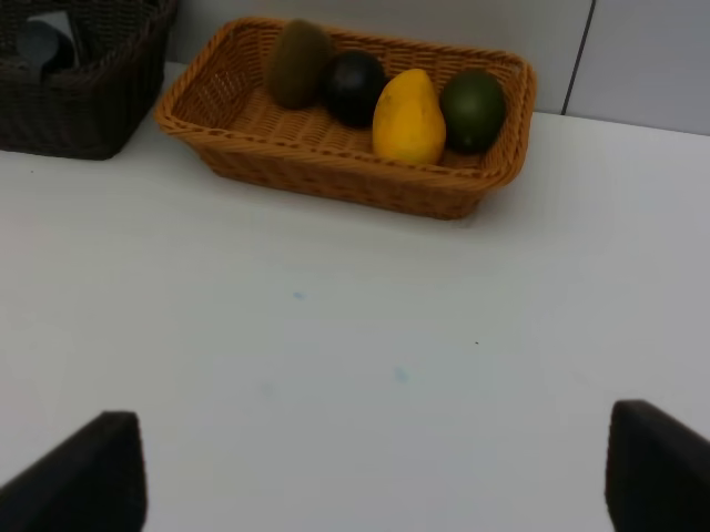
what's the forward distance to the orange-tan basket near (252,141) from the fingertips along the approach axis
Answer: 44.0 centimetres
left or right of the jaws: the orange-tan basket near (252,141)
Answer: left
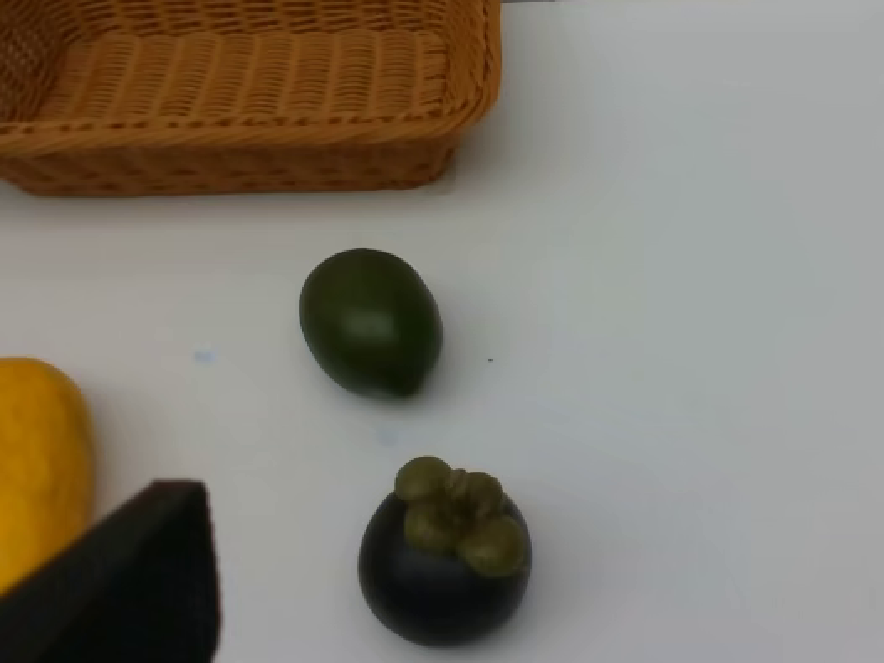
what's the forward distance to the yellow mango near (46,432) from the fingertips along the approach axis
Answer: 24.3 centimetres
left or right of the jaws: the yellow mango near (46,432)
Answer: left
